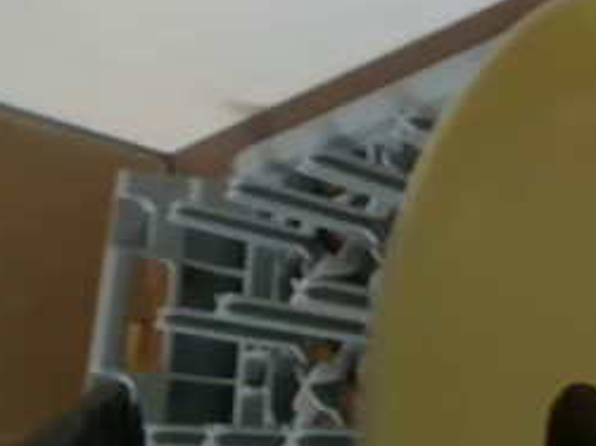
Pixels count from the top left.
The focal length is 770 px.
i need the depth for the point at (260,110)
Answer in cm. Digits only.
52.1
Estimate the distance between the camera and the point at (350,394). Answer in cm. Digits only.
36.5
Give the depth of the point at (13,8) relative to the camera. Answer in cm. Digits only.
41.7
